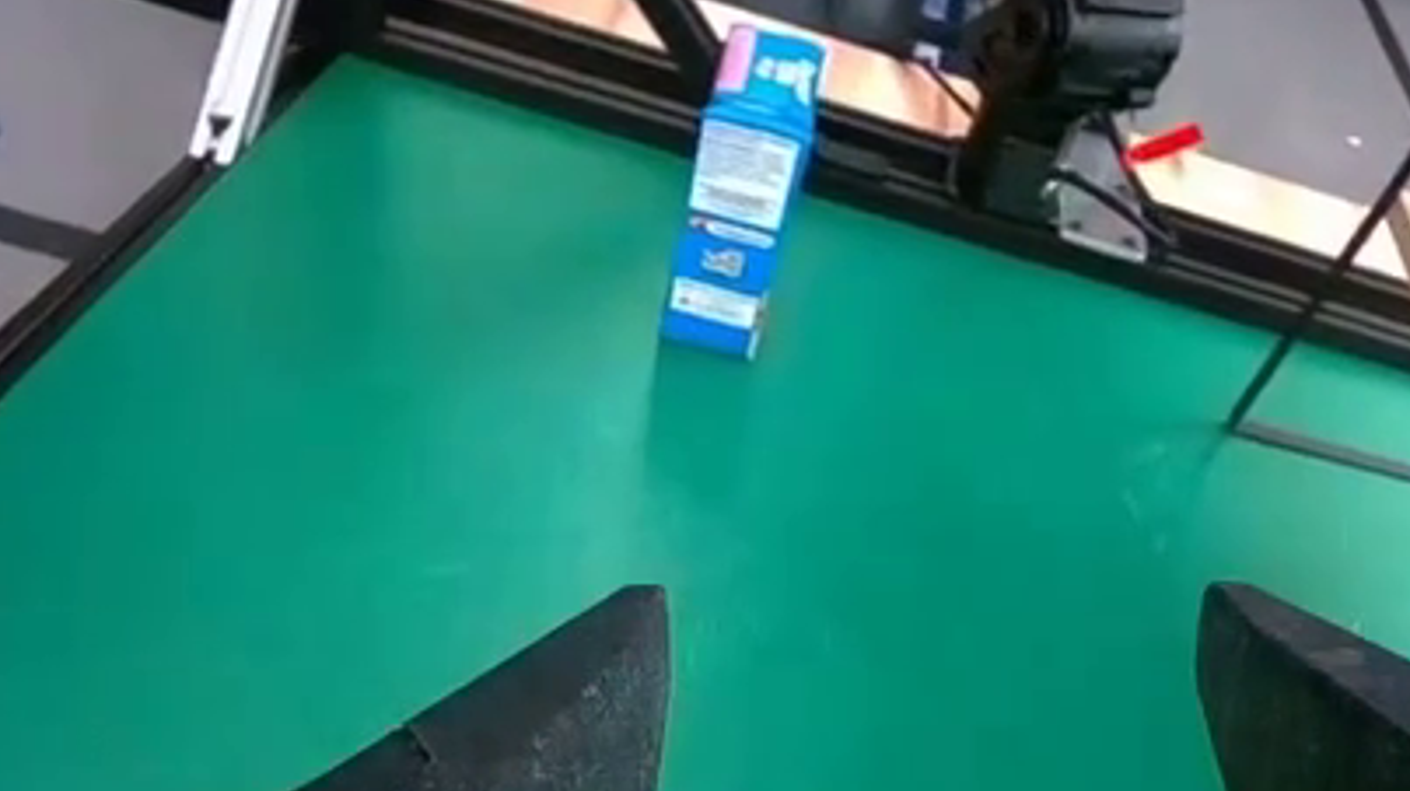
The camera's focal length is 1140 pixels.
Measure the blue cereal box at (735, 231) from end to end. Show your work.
Real size ≈ 13.6 cm
Opposite edges: (710, 349), (778, 31)
Size in the image = √((778 - 710)² + (349 - 31)²) = 325 px
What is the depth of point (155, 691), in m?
0.35
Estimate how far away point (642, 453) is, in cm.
46.2
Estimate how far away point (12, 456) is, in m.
0.39
